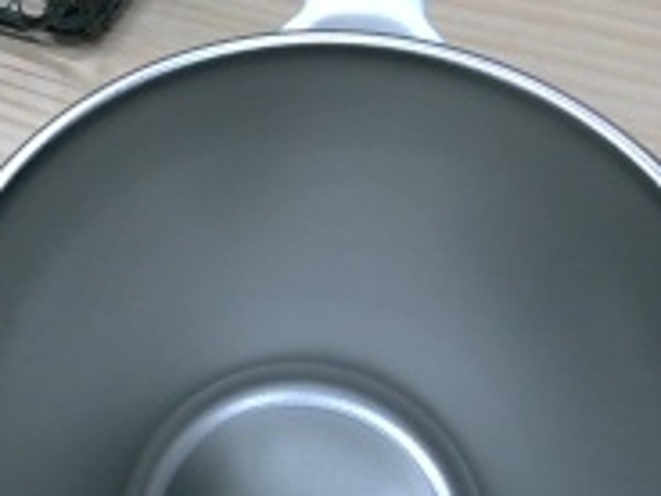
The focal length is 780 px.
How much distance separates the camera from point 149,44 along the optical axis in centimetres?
23.9

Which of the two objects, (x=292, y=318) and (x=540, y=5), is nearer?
(x=292, y=318)

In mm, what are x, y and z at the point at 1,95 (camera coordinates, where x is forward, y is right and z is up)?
(224, -98, 46)

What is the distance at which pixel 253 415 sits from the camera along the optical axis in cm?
10.5

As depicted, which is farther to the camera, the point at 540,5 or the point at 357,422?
the point at 540,5

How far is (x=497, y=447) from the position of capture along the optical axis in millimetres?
99

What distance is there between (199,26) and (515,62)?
3.87 inches

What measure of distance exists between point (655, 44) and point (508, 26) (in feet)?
0.147

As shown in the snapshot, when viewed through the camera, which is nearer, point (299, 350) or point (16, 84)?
point (299, 350)

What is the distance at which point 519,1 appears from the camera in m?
0.259

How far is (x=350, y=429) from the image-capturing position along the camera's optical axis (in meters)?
0.105

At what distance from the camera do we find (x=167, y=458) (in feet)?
0.326

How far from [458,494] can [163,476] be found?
37 millimetres

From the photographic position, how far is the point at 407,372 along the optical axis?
4.07 inches

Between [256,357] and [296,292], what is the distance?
0.44 inches

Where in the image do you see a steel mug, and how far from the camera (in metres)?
(346,411), 0.106 metres

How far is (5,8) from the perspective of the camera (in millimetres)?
235

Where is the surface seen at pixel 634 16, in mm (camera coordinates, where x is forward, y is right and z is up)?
(258, 95, 74)
